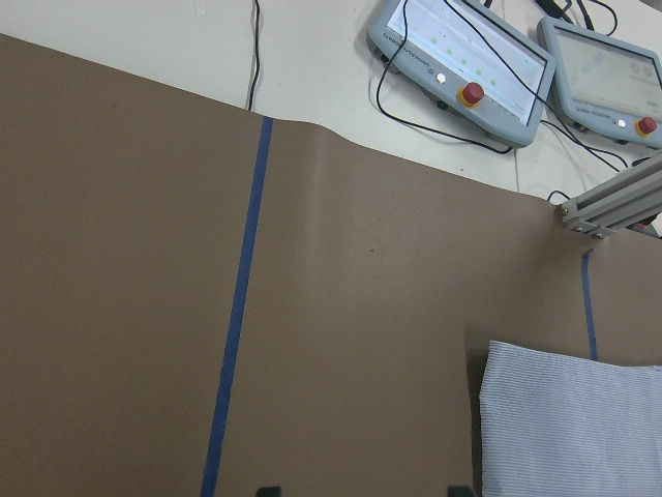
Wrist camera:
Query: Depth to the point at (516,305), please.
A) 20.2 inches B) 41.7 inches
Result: A)
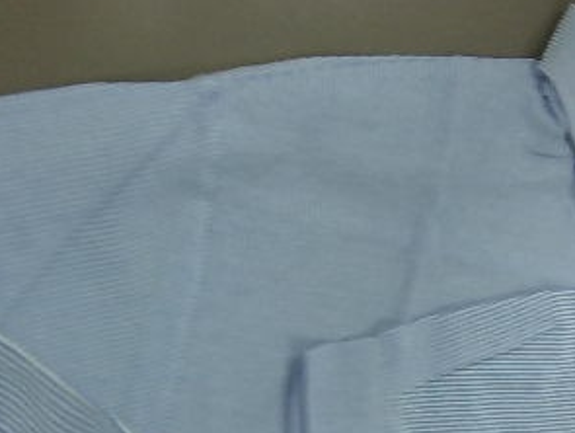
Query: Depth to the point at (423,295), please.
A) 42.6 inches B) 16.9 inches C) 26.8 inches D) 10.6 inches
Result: B)
